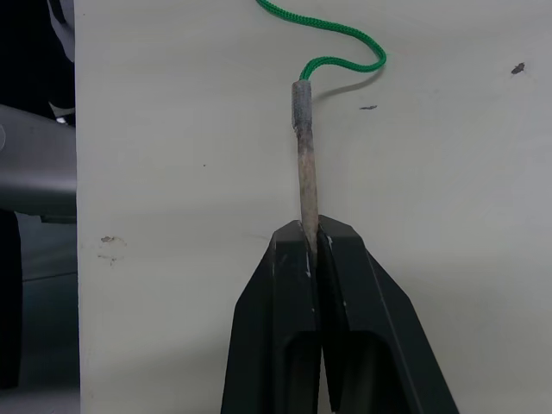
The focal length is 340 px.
As for pixel (x=220, y=299) and pixel (x=407, y=95), the farther away is pixel (x=407, y=95).
Pixel (x=164, y=370) has a depth from the camera of 0.087 meters.
Between pixel (x=124, y=323) and pixel (x=82, y=86), the more distant from the lens is pixel (x=82, y=86).
The estimated depth of pixel (x=197, y=136) from the camera is 0.115 meters.
The segment joining pixel (x=164, y=370) and pixel (x=82, y=86) has a length of 0.105 meters.
